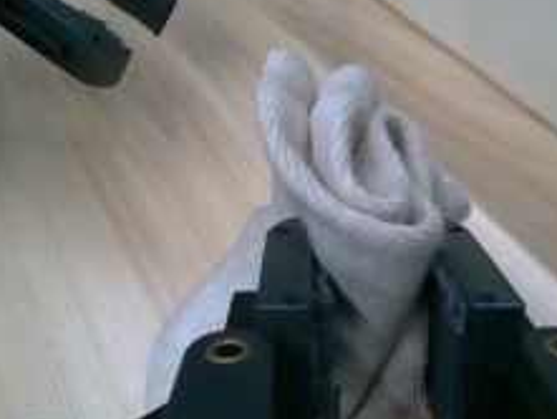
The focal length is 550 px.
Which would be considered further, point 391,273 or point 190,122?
point 190,122

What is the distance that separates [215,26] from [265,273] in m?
0.23

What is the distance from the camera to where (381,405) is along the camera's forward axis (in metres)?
0.09

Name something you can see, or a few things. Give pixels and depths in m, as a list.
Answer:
- rolled beige sock (356, 147): 0.093 m

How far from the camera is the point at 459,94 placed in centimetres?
22.1

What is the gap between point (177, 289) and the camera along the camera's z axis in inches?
8.23

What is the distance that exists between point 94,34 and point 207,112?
0.233 ft

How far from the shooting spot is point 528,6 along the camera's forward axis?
16.6 cm

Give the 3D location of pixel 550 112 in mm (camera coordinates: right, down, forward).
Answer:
(99, -35, 193)

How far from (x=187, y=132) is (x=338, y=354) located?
0.18 metres

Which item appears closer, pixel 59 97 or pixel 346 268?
pixel 346 268

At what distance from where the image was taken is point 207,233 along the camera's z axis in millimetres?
219

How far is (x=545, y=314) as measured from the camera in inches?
6.53

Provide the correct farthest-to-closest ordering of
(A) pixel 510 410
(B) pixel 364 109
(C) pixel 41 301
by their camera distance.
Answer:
1. (C) pixel 41 301
2. (B) pixel 364 109
3. (A) pixel 510 410

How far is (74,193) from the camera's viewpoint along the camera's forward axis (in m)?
0.25

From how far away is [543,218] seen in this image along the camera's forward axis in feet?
0.60

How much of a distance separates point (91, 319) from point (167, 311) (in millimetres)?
31

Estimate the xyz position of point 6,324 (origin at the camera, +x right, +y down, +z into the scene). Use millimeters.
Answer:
(-107, 46, 223)
